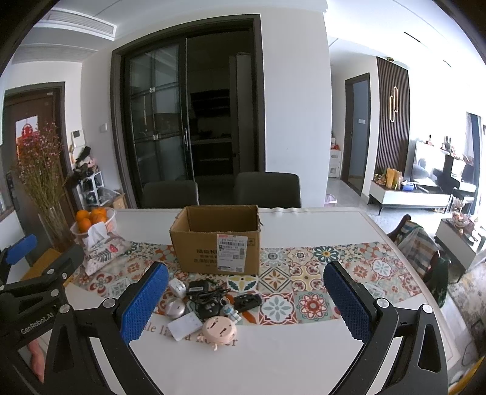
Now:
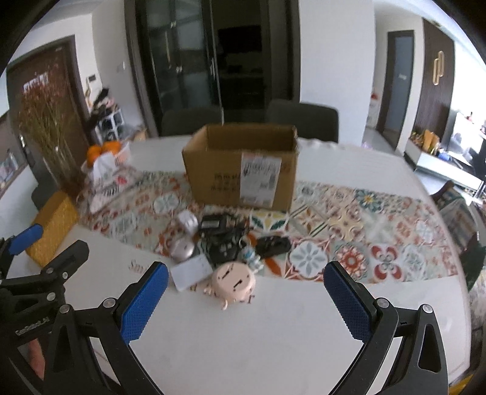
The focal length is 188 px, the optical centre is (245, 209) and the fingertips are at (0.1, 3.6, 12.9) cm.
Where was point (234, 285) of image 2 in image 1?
[220, 332]
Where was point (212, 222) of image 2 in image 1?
[197, 287]
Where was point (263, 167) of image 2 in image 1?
[234, 243]
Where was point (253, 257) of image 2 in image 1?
[232, 311]
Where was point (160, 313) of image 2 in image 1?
[164, 357]
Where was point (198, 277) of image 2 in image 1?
[191, 330]
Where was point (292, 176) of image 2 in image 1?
[257, 248]
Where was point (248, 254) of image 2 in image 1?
[228, 309]
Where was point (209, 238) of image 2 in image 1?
[196, 300]
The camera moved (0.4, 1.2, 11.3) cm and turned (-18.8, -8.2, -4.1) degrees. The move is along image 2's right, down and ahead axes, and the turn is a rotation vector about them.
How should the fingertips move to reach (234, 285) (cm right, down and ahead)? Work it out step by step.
Same point in image 1: (220, 332)
Lens distortion: too large to triangulate
Depth by eye ~ 27.8 cm
Right of the camera ~ -1.8 cm
Down from the camera ~ 12.0 cm
From the fingertips = (right, down, depth) - fingertips = (-1.8, 12.0, 27.8) - (0.1, 3.6, 12.9) = (-1.9, 8.4, 14.9) cm
Between the fingers? no
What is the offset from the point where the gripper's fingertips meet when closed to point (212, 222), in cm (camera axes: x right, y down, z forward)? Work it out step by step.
Same point in image 1: (197, 287)
Lens distortion: too large to triangulate
Depth by eye ~ 38.2 cm
Right of the camera = (x - centre x) * depth / focal length = (212 - 245) * 38.2 / 188 = -6.7 cm
Down from the camera = (y - centre y) * depth / focal length = (222 - 209) * 38.2 / 188 = 2.6 cm
From the fingertips = (right, down, depth) - fingertips = (-6.7, 2.6, 38.2) - (0.1, 3.6, 12.9) = (-6.8, -1.0, 25.3) cm
Between the fingers? no
